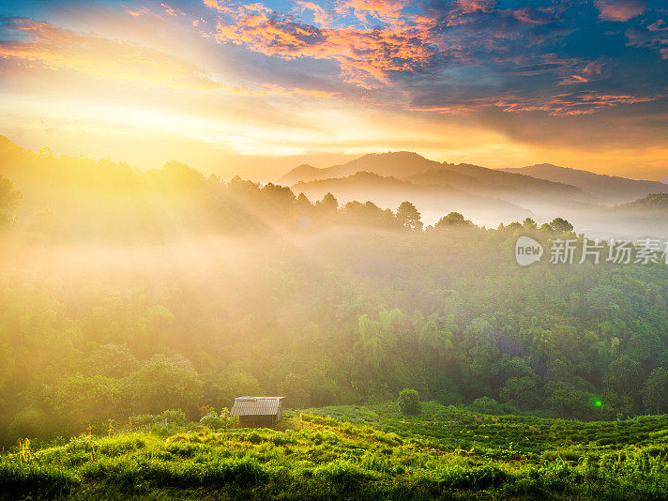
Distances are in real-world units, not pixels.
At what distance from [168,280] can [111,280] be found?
7.99 m

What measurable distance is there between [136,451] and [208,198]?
64300 millimetres

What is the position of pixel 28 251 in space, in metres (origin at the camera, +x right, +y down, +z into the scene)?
(-32.60, 0.19, 36.23)

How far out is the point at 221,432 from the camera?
2053cm

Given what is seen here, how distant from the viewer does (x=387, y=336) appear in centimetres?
5611

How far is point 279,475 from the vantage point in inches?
436

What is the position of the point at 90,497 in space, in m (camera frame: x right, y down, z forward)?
(-6.67, 6.82, 9.22)

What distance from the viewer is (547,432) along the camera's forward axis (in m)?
29.3

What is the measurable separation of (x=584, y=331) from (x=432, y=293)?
96.2 feet

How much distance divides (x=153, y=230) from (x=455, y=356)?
5708 cm

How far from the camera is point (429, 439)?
23406mm

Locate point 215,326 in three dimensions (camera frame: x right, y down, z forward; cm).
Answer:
(-1740, 1121, 4868)

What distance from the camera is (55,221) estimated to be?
139 ft

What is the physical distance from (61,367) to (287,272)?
3847cm

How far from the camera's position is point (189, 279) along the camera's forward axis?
171 feet

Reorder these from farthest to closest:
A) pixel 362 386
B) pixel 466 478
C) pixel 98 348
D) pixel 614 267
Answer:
pixel 614 267, pixel 362 386, pixel 98 348, pixel 466 478

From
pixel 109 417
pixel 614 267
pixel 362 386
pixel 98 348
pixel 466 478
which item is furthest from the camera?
pixel 614 267

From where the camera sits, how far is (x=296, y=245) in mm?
76986

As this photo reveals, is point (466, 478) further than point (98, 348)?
No

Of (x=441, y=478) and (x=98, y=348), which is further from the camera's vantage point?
(x=98, y=348)

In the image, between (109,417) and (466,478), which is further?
(109,417)

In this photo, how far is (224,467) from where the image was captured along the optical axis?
1094 centimetres

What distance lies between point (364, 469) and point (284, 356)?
37.7 m
